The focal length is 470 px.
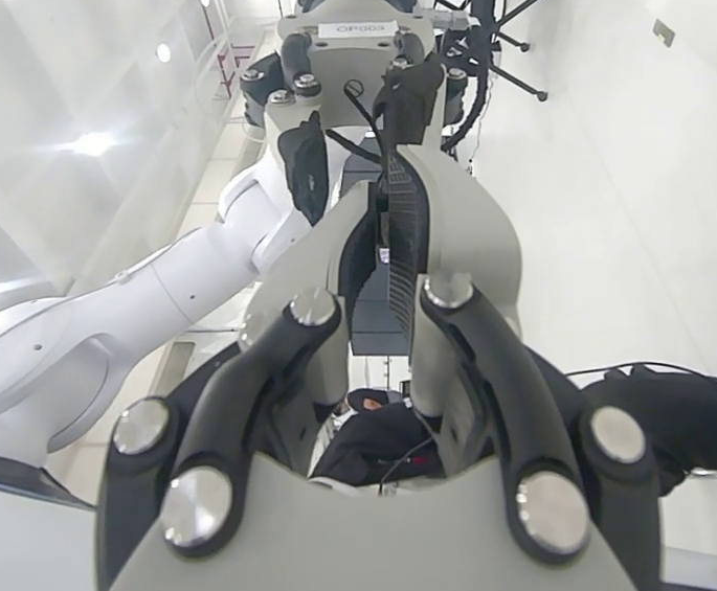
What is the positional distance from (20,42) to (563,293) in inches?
187.56

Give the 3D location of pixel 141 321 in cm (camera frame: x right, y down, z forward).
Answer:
(-22.5, 1.9, 51.9)

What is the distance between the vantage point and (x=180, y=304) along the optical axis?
0.518 metres

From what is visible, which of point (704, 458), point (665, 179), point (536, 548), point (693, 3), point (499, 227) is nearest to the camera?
point (536, 548)

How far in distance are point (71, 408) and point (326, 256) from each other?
20.40 inches

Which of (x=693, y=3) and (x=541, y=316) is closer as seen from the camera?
(x=693, y=3)

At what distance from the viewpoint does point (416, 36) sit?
6.95 inches

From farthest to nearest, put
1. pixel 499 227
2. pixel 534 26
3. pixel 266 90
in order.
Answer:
1. pixel 534 26
2. pixel 266 90
3. pixel 499 227

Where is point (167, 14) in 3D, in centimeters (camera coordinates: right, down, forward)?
(-241.3, -352.7, 525.6)

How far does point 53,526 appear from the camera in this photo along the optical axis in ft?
1.268

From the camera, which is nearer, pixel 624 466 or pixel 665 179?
pixel 624 466

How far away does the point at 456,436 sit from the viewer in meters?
0.093

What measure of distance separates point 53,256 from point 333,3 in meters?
5.166

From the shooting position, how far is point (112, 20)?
4.546 m

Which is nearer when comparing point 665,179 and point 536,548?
point 536,548

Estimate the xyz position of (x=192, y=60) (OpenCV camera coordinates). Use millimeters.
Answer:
(-2276, -3205, 5835)

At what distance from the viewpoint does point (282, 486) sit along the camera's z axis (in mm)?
71

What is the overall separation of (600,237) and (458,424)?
202.2 centimetres

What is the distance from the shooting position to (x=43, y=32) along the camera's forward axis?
3.934 meters

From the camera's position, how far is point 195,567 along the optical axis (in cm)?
6.5

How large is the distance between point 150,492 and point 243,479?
0.52 inches

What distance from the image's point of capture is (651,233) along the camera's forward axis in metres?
1.488

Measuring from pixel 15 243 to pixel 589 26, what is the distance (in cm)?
466.9
